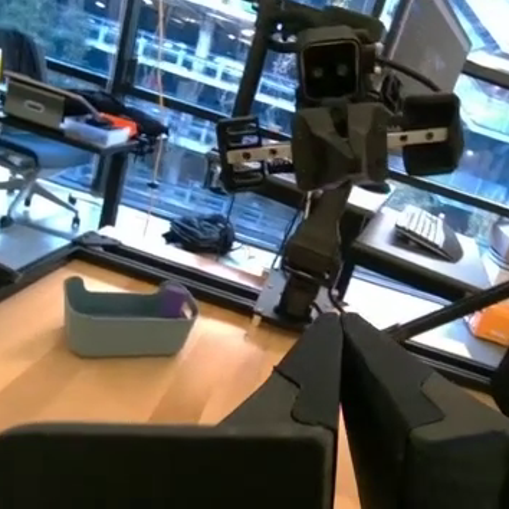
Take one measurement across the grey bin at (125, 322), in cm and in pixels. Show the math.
Actual size ≈ 15.3 cm
Edges: (65, 317), (197, 317)
Size in the image = 197 − 65 = 132 px
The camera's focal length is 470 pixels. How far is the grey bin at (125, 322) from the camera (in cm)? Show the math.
Distance = focal length × actual size ÷ size in the image = 470 × 15.3 ÷ 132 = 54.5 cm
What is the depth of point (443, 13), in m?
1.065
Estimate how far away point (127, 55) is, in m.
3.297
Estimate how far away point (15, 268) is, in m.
0.621
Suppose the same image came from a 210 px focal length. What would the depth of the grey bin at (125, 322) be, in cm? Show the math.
Distance = focal length × actual size ÷ size in the image = 210 × 15.3 ÷ 132 = 24.3 cm
